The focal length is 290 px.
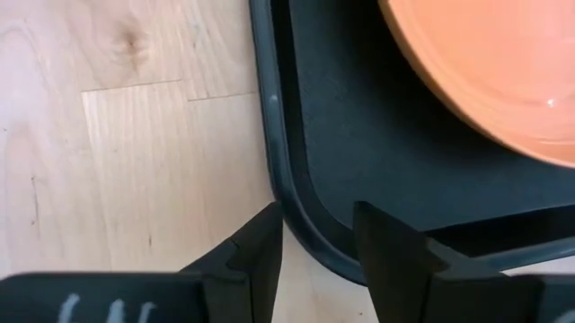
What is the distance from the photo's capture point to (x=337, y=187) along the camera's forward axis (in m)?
0.15

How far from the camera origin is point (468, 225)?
16.6 centimetres

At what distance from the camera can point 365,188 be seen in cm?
15.7

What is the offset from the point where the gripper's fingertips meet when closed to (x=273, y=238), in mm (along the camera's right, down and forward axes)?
(-15, 2, -29)

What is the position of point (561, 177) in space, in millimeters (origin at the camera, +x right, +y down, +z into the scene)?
(170, 9, 181)

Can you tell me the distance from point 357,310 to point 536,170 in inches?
5.48

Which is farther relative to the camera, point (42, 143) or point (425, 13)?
point (425, 13)

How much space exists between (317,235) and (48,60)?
5.73 inches

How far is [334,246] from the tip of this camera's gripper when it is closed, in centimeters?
3.6

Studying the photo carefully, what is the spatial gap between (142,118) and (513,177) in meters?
0.21

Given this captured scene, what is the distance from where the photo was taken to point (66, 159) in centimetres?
13.1

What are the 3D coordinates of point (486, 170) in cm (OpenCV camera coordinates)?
(11.6, 0.4, 17.1)

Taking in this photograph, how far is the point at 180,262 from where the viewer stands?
5.53 inches

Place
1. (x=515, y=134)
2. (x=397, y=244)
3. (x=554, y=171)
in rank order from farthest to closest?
(x=554, y=171)
(x=515, y=134)
(x=397, y=244)

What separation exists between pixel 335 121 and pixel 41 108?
0.452ft

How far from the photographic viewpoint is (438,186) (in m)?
0.16

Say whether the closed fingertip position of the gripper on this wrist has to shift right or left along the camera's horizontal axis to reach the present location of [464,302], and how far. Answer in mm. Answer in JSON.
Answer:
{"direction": "right", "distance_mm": 19}

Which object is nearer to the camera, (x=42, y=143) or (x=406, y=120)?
(x=42, y=143)

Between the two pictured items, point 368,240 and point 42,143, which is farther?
point 42,143

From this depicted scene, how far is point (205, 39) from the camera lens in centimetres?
14.3

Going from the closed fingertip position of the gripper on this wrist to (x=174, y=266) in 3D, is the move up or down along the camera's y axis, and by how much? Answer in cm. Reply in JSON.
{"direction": "down", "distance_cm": 3.1}

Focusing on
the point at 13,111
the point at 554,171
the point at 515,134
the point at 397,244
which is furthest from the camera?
the point at 554,171

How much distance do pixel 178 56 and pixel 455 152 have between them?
0.520 ft

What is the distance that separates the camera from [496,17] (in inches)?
6.68

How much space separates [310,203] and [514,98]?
13.7cm

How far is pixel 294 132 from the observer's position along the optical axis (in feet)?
0.49

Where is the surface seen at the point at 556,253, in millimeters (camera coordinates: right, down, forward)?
(144, 49, 157)
